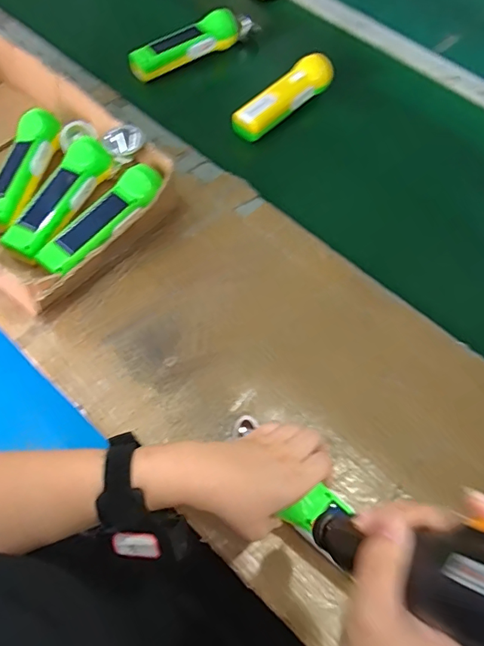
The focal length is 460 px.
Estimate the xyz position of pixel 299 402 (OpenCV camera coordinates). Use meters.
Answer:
(0.060, 0.084, 0.486)

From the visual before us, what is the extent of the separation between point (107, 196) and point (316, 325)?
10.95 inches

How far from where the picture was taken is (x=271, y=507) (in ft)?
1.153

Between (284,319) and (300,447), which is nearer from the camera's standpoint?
(300,447)

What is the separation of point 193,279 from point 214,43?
419mm

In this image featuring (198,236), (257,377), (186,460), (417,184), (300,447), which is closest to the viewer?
(186,460)

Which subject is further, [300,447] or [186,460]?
[300,447]

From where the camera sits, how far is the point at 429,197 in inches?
38.85

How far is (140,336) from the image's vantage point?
1.630ft

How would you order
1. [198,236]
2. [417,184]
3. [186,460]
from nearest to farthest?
1. [186,460]
2. [198,236]
3. [417,184]

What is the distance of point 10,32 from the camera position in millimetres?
731

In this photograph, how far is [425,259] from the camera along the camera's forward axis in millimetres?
1049

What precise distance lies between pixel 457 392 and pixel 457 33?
67.6 cm

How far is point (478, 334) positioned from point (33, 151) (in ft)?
3.162

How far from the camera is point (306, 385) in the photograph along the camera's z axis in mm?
495

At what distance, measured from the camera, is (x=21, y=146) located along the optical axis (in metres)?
0.554

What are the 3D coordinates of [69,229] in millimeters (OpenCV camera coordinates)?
(-191, -102, 508)

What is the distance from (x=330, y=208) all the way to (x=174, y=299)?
25.87 inches

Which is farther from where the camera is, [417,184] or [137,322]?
[417,184]

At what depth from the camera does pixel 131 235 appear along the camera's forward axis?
1.814ft

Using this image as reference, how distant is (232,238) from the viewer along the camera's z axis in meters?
0.565

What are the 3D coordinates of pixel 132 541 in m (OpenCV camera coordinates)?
(-0.087, 0.172, 0.358)

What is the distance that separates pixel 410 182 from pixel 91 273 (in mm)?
738
